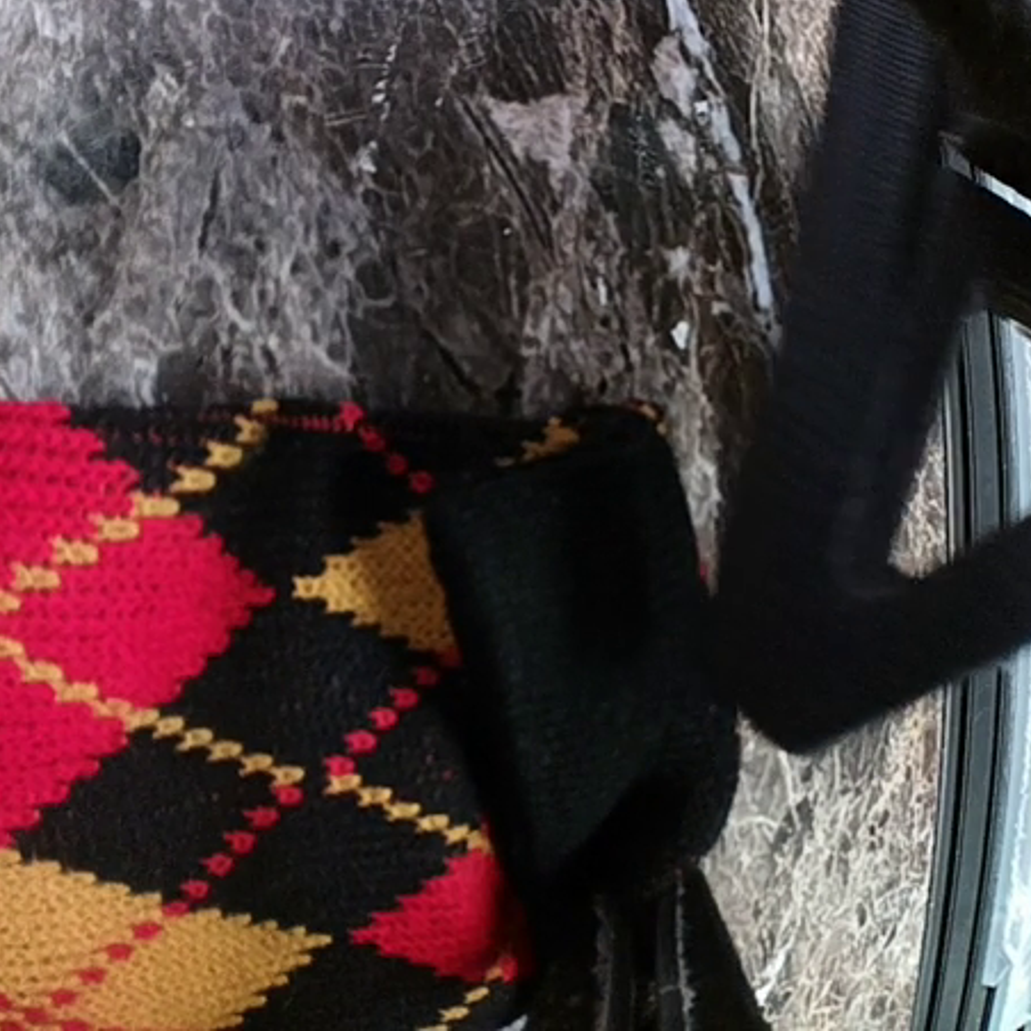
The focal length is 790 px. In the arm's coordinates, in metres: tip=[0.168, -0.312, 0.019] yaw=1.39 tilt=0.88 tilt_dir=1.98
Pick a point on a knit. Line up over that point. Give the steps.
Knit: pixel (217, 804)
Where the gripper would land: (596, 879)
Error right in the image ≈ -0.051 m
Error up in the image ≈ 0.025 m
Image right, in the arm's axes = (cos(yaw), sin(yaw)) = (cos(1.39), sin(1.39)) = (0.180, 0.984)
Image up, in the arm's axes = (-sin(yaw), cos(yaw)) = (-0.984, 0.180)
Move = error right · image right + error up · image up = -0.051 · (0.180, 0.984) + 0.025 · (-0.984, 0.180) = (-0.034, -0.046) m
New position = tip + move = (0.168, -0.312) + (-0.034, -0.046) = (0.134, -0.358) m
Distance to move = √((-0.034)² + (-0.046)²) = 0.057 m
Lined up before moving (within 0.02 m)? 0.057 ≥ 0.02, so no
